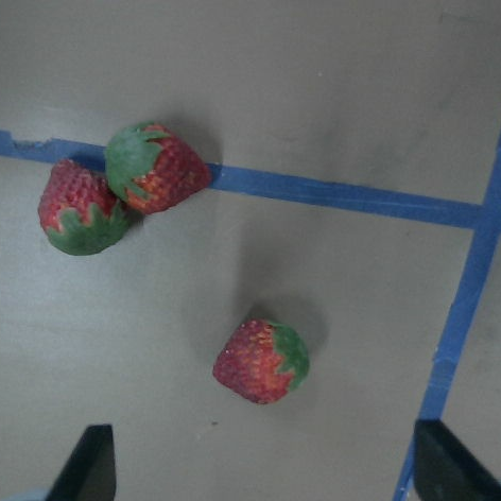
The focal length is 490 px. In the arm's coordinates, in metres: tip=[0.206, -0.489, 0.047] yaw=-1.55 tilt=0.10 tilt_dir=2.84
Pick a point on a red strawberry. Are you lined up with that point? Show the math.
Red strawberry: at (262, 361)
Spot straight below the gripper: (258, 398)
Gap right in the image ≈ 0.001 m
Gap up in the image ≈ 0.015 m
Image right, in the arm's axes = (cos(yaw), sin(yaw)) = (cos(-1.55), sin(-1.55)) = (0.021, -1.000)
Image up, in the arm's axes = (-sin(yaw), cos(yaw)) = (1.000, 0.021)
Move = gap right × image right + gap up × image up = 0.001 × (0.021, -1.000) + 0.015 × (1.000, 0.021) = (0.015, -0.001) m
Target = tip + move = (0.206, -0.489) + (0.015, -0.001) = (0.221, -0.490) m
Distance to move = √(0.015² + (-0.001)²) = 0.015 m
Lined up (within 0.02 m)? 0.015 < 0.02, so yes
